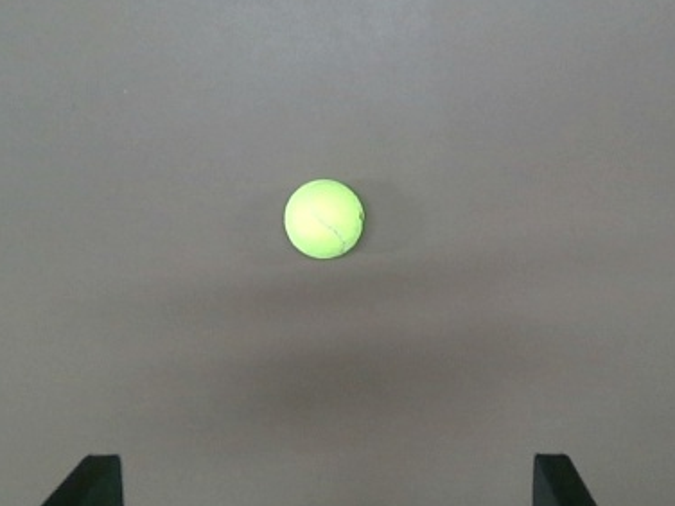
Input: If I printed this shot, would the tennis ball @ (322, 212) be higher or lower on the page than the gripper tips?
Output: Higher.
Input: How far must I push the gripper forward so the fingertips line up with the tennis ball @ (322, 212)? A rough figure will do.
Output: 0.39 m.
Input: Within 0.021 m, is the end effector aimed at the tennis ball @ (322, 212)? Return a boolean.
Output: False
